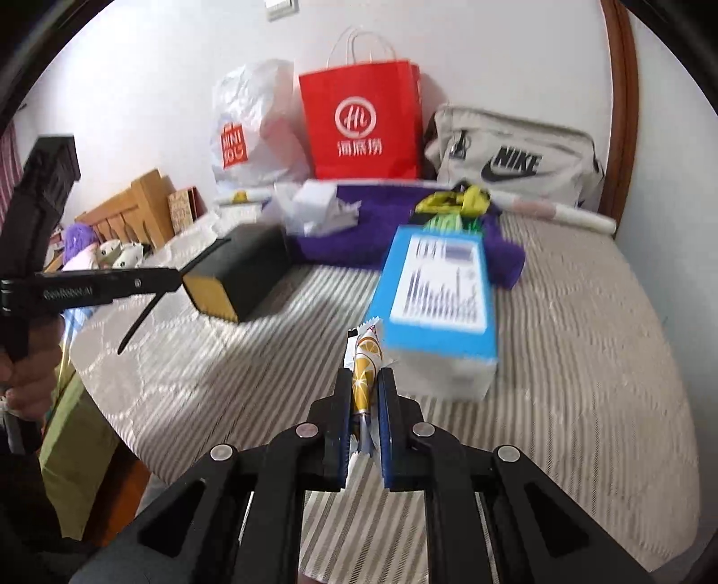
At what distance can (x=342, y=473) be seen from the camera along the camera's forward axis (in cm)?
6.3

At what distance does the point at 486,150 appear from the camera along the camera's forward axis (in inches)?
15.98

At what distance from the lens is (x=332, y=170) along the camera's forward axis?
0.551 metres

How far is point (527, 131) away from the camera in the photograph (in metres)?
0.371

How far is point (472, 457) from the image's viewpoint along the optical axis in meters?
0.067

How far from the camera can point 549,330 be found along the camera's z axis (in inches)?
9.15

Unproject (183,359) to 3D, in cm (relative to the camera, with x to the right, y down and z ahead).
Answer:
(-19.5, 5.8, 24.7)

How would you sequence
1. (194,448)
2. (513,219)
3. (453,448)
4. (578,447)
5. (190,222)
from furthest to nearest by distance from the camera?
1. (190,222)
2. (513,219)
3. (194,448)
4. (578,447)
5. (453,448)

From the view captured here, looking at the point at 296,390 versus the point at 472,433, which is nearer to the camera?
the point at 472,433

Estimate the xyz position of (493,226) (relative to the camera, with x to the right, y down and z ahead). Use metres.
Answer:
(0.164, -0.102, 0.317)

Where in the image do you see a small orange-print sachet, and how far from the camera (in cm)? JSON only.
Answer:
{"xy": [366, 364], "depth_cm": 11.9}

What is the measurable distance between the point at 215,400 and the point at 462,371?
0.204 metres

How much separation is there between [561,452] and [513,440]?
0.145 ft

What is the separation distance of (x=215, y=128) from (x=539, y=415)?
777mm

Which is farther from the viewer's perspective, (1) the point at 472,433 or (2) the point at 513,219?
(2) the point at 513,219

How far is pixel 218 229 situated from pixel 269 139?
0.719 ft

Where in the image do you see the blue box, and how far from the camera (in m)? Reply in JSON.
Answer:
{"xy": [440, 288], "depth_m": 0.200}

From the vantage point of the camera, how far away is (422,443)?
7.0 cm

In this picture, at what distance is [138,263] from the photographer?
0.955m
